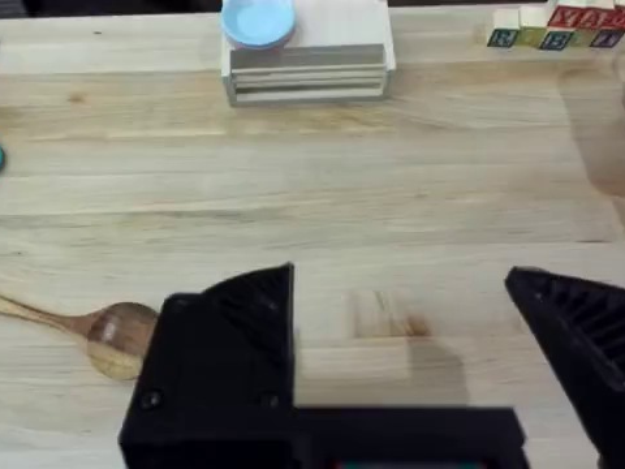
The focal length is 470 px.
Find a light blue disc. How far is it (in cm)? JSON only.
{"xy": [258, 20], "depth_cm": 50.5}
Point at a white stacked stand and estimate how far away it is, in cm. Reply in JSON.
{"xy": [306, 59], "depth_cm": 51.5}
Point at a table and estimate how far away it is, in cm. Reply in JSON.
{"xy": [313, 196], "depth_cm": 50.5}
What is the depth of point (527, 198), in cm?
49.9
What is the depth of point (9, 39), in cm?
58.7
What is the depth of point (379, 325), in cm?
45.6
